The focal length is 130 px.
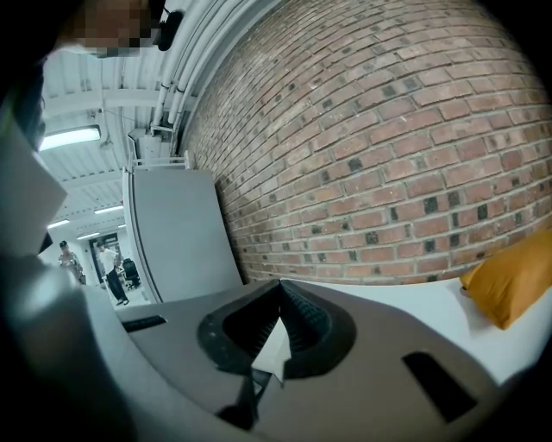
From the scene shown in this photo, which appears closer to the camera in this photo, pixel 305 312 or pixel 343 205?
pixel 305 312

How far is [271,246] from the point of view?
676mm

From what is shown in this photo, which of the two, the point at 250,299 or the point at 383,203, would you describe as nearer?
the point at 250,299

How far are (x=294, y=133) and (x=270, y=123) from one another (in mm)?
156

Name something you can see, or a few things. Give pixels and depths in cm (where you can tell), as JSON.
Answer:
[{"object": "orange cushion", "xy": [511, 289]}, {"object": "brick wall", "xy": [387, 155], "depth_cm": 28.7}, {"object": "grey cabinet", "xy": [180, 234], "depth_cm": 63.0}]

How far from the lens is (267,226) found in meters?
0.66

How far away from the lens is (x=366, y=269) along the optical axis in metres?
0.38

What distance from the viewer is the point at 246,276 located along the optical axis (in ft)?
3.08

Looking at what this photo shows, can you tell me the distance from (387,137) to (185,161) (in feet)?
5.46

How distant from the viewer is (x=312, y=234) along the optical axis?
0.50 m

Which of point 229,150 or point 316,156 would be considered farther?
point 229,150

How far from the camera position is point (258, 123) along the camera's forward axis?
56.7cm

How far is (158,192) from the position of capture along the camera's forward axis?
56.8 centimetres

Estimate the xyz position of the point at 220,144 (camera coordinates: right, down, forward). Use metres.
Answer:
(-0.415, -0.542, 0.838)

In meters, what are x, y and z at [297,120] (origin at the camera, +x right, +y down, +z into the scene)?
(0.082, -0.384, 0.437)

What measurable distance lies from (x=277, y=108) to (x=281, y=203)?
434 millimetres

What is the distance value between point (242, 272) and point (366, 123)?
1105 mm

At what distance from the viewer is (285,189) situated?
0.54m
